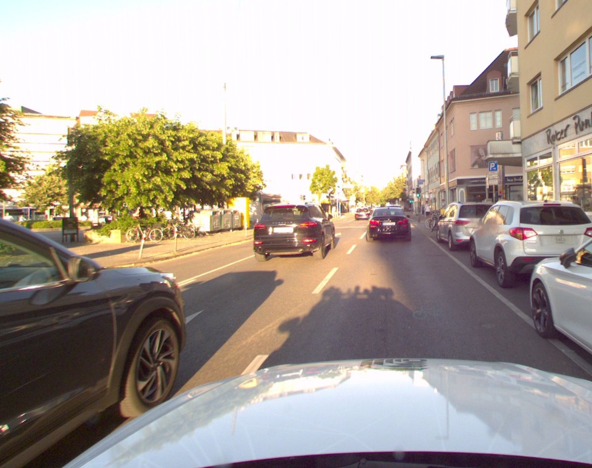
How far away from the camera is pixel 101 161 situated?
74.3 feet

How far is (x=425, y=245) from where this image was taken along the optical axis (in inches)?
573

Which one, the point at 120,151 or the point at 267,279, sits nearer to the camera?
the point at 267,279

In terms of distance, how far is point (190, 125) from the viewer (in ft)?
86.2

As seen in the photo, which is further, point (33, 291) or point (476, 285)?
point (476, 285)

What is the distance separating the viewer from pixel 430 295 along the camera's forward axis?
6.69m

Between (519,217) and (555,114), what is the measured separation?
32.6 ft

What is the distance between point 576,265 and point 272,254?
895cm

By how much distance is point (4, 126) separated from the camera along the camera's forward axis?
17485mm

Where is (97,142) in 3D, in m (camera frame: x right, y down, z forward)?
(-9.31, -4.50, 22.35)

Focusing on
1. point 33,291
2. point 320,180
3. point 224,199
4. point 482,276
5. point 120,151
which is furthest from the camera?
point 320,180

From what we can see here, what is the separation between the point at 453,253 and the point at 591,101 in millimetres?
6414

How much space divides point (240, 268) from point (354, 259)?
3084 mm

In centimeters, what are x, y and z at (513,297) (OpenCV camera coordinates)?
(353, 105, 609)

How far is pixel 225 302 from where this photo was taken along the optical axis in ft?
23.2

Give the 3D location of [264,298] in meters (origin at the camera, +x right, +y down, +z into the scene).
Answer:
(-0.44, 1.05, 7.12)

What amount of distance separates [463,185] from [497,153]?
1845 cm

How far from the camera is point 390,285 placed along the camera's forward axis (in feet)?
25.1

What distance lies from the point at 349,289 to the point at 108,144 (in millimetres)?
17631

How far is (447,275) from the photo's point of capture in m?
8.36

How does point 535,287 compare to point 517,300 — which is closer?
point 535,287

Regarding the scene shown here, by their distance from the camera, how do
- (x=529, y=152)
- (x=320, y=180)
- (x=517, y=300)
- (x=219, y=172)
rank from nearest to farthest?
(x=517, y=300) → (x=529, y=152) → (x=219, y=172) → (x=320, y=180)

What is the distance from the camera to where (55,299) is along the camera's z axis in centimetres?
268
